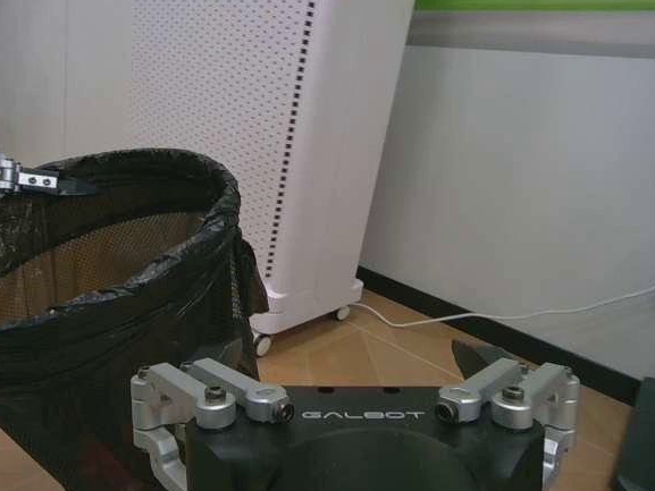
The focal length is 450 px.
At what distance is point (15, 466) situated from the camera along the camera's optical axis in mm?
546

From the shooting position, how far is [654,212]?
2.897 ft

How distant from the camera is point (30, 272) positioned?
0.38 metres

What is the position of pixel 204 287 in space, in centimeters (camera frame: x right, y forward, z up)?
(-7.9, 28.7, -2.7)

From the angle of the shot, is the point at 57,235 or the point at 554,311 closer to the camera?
the point at 57,235

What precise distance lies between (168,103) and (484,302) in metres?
0.88

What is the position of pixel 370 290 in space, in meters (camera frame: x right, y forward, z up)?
(0.127, 1.314, -0.134)

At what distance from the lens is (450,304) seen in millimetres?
1172

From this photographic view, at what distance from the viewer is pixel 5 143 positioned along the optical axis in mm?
1613

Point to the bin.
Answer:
(92, 311)

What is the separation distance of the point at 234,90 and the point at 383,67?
0.29 metres

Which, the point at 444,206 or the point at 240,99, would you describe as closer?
the point at 240,99

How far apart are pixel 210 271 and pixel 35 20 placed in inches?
59.86

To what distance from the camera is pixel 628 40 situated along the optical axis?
2.873 feet

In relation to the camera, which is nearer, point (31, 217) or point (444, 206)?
point (31, 217)

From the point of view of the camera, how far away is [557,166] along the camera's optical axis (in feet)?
3.22

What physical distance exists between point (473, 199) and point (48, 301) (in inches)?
37.73

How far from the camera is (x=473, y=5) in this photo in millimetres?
1046
